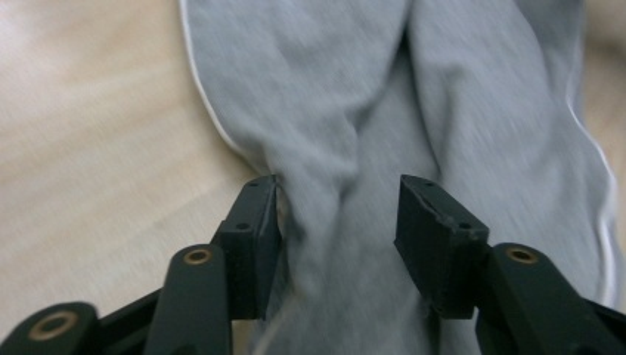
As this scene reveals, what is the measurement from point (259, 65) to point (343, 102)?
40 millimetres

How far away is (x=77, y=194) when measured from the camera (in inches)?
4.20

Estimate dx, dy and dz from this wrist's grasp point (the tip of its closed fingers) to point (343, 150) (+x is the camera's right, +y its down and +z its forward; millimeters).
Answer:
(2, -17, 15)

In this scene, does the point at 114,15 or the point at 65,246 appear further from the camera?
the point at 114,15

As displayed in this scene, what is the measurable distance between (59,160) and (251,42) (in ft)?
0.296

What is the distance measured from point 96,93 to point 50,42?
3.2 centimetres

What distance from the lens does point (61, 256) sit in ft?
0.322

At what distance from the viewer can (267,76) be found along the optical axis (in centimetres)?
13.9

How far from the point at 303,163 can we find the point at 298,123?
22mm

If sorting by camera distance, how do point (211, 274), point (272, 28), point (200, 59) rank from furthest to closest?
point (272, 28) > point (200, 59) > point (211, 274)

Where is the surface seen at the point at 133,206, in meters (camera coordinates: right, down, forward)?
(-0.061, 0.010, 0.110)

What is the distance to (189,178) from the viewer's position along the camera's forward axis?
11.9cm

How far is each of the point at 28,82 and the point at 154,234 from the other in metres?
0.078

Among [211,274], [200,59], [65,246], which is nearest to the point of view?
[211,274]

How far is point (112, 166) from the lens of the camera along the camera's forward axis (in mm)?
114

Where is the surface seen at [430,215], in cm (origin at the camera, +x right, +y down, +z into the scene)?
(3.0, 1.0, 8.0)

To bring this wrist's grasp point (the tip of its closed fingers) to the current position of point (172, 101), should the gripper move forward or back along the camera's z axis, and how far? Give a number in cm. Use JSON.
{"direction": "forward", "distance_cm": 1.9}

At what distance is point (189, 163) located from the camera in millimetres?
122

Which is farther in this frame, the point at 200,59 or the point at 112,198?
the point at 200,59

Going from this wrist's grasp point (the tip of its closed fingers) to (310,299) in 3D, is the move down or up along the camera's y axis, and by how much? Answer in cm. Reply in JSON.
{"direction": "down", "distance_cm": 3.0}

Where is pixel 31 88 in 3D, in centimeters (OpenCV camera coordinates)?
(-10.5, -3.3, 11.9)

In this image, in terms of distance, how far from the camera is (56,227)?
0.101 m

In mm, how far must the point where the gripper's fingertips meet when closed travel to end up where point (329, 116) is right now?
39

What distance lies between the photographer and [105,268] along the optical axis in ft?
0.327

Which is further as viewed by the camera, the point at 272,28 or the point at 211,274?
the point at 272,28

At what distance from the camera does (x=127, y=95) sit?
0.127 m

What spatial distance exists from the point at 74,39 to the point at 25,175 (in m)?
0.063
